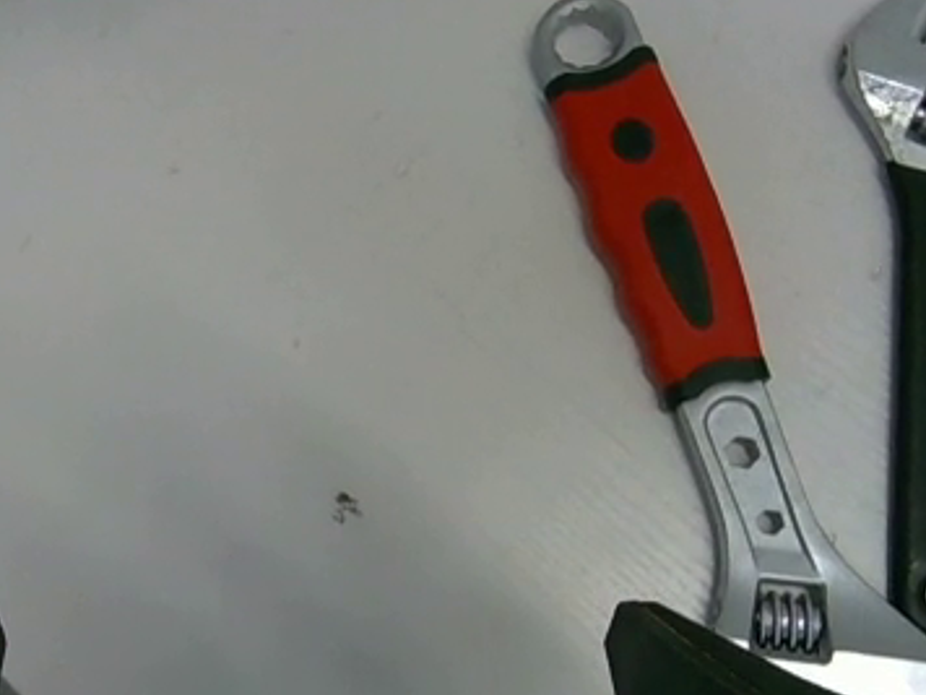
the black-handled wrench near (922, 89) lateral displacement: 7.0 in to the right
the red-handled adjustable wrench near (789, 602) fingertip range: 7.2 in
